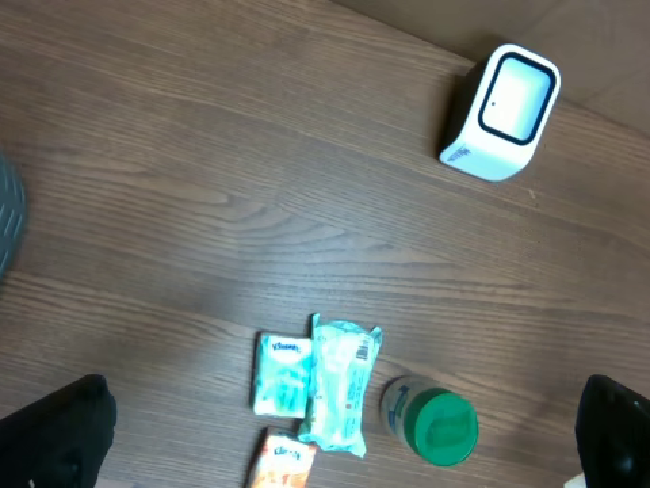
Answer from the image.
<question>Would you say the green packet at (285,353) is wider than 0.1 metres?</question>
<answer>no</answer>
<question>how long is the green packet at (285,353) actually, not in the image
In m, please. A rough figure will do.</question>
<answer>about 0.07 metres</answer>
